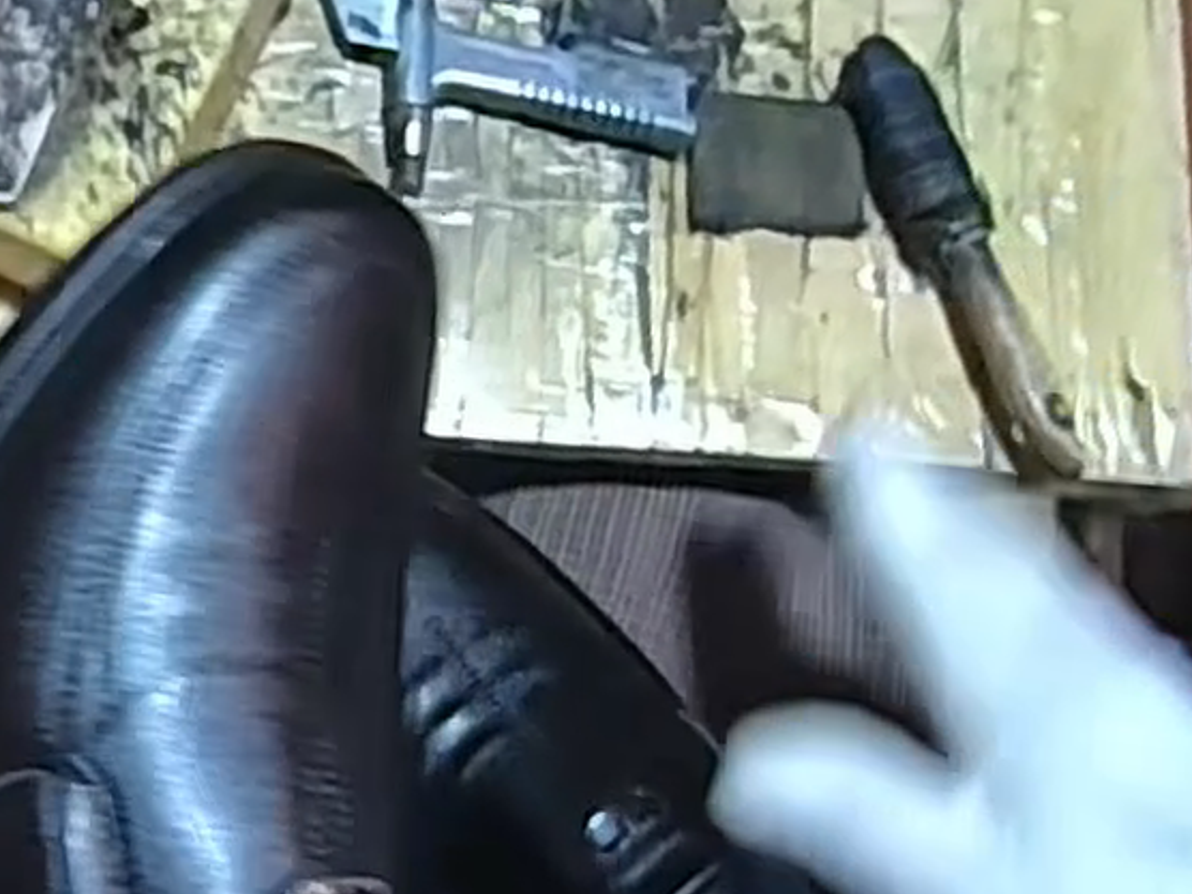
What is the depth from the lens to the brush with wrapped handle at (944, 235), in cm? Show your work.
Edge pixels: (854, 48), (1067, 483)
Physical size parallel to the image plane ~ 14.8 cm
Size in the image = sqrt((1067 - 854)**2 + (483 - 48)**2) = 484 px
Focal length ~ 1530 px
Distance from the camera = focal length * physical size / size in the image = 1530 * 14.8 / 484 = 46.8 cm
